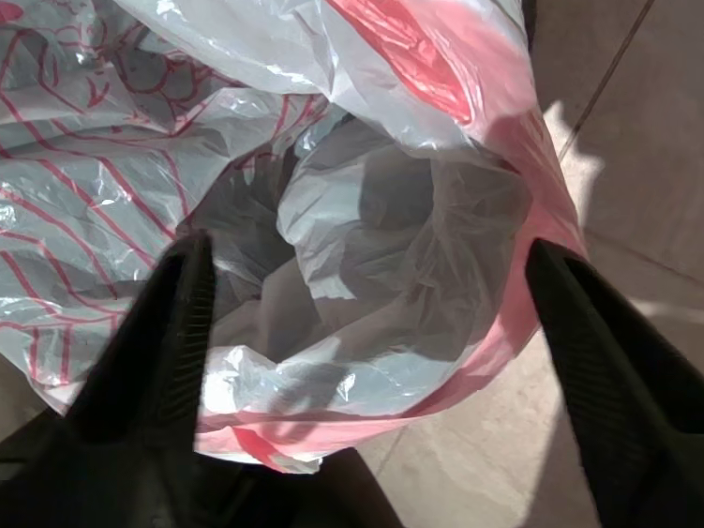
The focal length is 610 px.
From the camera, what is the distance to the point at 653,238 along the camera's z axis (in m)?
0.405

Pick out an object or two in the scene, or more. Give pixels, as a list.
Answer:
- new bag (121,156)
- bin (390,240)

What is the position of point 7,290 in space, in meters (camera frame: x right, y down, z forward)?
(-0.125, 0.010, 0.213)

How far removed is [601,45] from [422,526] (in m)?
0.479

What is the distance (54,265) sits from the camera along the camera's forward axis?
219 millimetres

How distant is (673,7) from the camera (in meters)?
0.346

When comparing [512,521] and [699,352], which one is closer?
[699,352]

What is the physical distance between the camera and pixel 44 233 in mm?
216

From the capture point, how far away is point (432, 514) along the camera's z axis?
604 millimetres

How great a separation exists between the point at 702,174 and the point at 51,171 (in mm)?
363

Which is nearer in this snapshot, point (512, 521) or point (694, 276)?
point (694, 276)

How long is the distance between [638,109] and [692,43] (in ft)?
0.143

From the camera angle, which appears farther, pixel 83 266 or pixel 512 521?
pixel 512 521

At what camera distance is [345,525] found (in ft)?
2.023

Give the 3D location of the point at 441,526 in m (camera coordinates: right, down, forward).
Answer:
(0.091, 0.267, 0.606)

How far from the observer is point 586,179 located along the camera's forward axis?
0.404 metres

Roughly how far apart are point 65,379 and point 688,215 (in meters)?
0.371

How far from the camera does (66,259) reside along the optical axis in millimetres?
220
